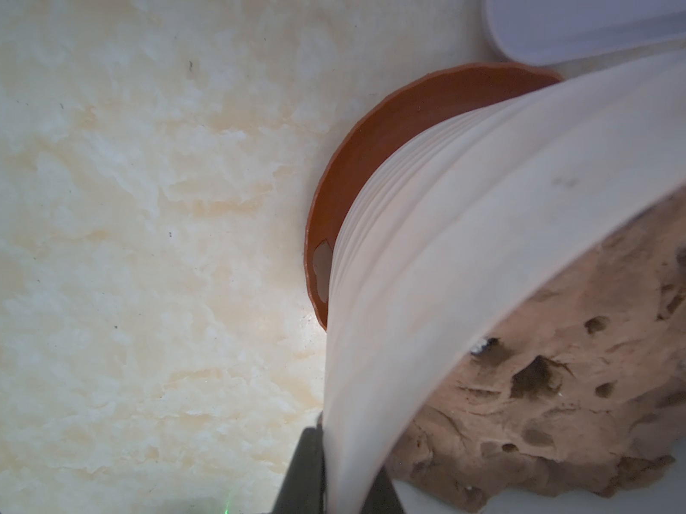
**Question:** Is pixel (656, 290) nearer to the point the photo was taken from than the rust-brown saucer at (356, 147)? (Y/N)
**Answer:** Y

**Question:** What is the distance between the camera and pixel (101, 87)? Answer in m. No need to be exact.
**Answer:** Approximately 0.16 m.

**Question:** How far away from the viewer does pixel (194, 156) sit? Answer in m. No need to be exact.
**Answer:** Roughly 0.18 m.

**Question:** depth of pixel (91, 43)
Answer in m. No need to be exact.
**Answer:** Maybe 0.16 m.

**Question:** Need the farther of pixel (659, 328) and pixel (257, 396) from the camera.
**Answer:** Pixel (257, 396) is the more distant one.

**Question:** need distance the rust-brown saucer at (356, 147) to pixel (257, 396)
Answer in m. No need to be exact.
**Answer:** approx 0.22 m

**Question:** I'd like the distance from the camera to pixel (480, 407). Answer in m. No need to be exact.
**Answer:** 0.12 m from the camera.

